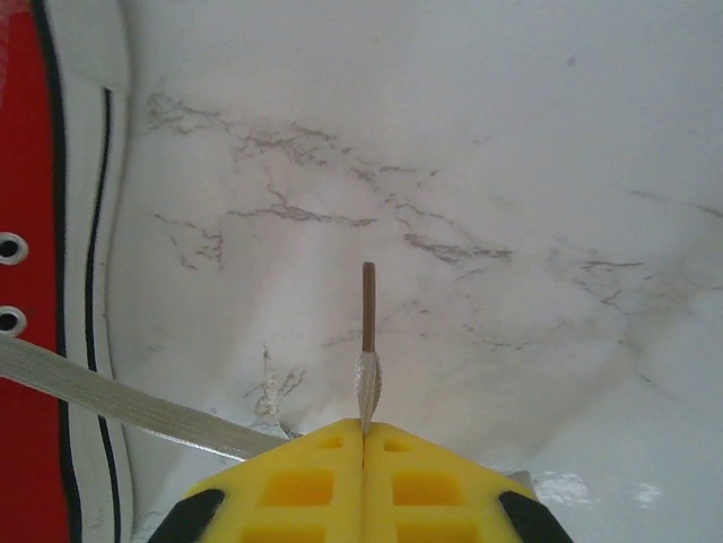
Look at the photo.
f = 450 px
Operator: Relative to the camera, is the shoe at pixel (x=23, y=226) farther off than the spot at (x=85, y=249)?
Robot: no
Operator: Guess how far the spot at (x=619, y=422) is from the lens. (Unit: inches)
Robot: 4.6 inches
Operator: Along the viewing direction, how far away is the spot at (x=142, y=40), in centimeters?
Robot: 14.6 centimeters
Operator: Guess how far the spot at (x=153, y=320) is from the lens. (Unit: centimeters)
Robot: 15.1 centimeters
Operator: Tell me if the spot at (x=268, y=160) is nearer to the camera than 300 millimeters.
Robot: yes
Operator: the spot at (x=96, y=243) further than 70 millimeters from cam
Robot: yes
